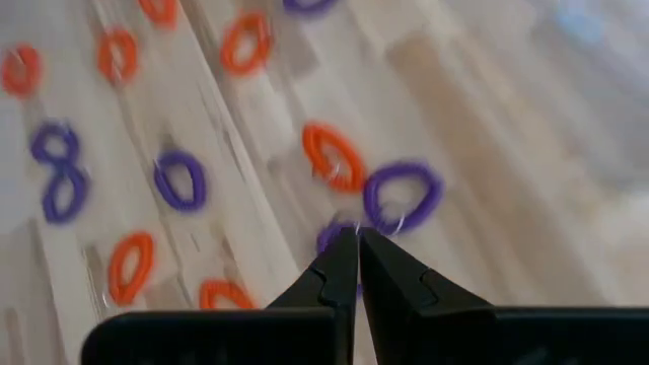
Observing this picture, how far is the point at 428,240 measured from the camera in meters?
0.220

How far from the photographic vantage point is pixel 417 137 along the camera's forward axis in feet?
0.773

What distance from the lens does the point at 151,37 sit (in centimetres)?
32.0

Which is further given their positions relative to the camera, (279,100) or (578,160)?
(279,100)

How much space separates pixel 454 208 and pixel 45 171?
38.2 centimetres

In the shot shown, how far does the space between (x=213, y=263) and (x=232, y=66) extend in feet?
0.554

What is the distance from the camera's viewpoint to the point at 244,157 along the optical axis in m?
0.269

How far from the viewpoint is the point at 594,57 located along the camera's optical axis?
0.215 m

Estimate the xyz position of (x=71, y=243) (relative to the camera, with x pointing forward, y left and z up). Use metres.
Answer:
(0.298, 0.236, -0.055)

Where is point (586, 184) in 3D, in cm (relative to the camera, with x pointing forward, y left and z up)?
(20.2, -16.0, 0.0)

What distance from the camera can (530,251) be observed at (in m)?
0.203

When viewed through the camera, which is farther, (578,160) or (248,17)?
(248,17)

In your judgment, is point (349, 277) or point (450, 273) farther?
point (450, 273)

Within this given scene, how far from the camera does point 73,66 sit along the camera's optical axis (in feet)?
1.119

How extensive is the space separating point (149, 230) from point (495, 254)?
26.9 centimetres

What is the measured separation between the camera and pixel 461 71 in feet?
0.776

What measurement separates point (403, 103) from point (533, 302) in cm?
15.5

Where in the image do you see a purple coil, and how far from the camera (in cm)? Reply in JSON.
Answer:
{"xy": [403, 198], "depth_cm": 23.0}

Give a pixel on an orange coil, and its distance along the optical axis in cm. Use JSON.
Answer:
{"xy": [333, 157], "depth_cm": 24.8}
